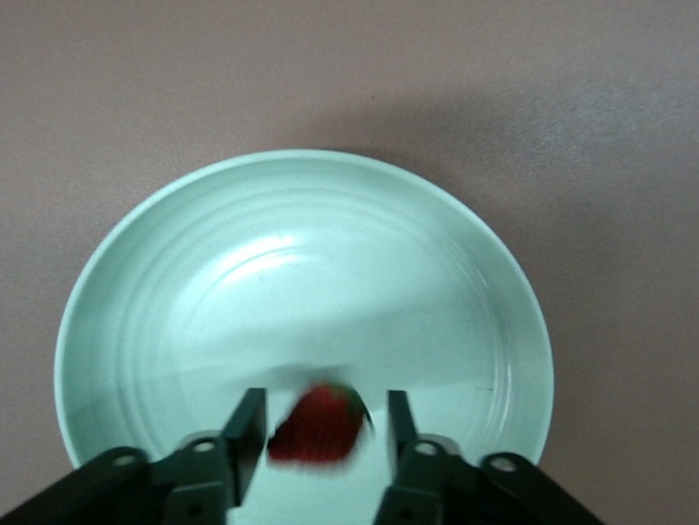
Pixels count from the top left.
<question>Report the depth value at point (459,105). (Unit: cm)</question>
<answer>Somewhere near 17.5 centimeters.</answer>
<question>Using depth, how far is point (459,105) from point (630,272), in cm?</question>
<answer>About 10.7 centimeters, straight-line.</answer>
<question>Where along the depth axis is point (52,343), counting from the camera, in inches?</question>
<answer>It's about 7.5 inches away.</answer>
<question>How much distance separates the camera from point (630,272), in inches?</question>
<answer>That's 7.4 inches.</answer>
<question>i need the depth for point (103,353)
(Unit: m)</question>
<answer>Its depth is about 0.174 meters.</answer>
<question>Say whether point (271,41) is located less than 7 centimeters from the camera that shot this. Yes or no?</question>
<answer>no</answer>
